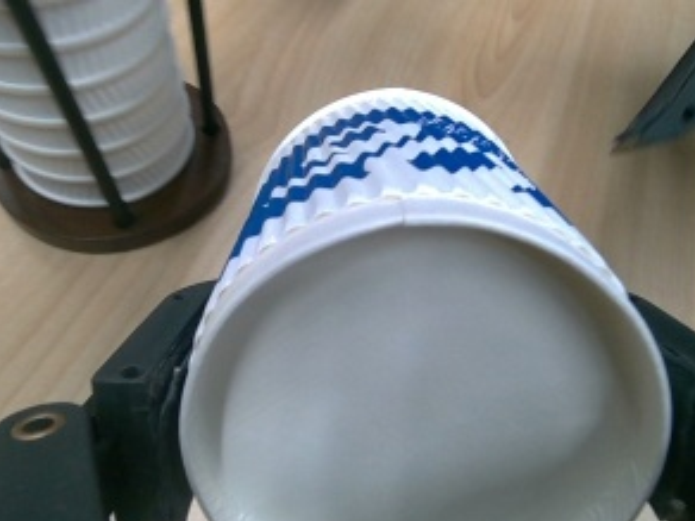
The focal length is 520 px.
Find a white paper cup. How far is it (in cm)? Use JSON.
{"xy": [424, 398], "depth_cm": 7.1}
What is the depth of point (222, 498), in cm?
7.5
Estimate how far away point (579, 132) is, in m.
0.292
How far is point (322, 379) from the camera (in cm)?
7.0
